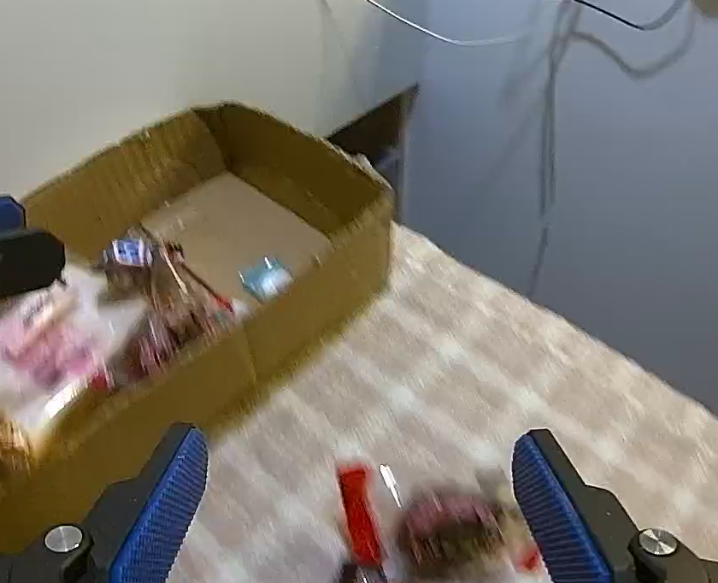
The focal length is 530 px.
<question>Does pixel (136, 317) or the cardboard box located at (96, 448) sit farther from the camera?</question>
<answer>Pixel (136, 317)</answer>
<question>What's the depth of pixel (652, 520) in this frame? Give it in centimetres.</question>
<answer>20 centimetres</answer>
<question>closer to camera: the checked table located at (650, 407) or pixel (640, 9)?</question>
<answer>The checked table located at (650, 407)</answer>
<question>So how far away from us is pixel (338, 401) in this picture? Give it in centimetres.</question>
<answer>25 centimetres</answer>
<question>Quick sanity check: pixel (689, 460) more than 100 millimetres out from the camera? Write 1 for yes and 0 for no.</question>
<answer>1</answer>
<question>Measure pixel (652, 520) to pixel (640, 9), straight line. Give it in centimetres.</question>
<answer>51 centimetres</answer>
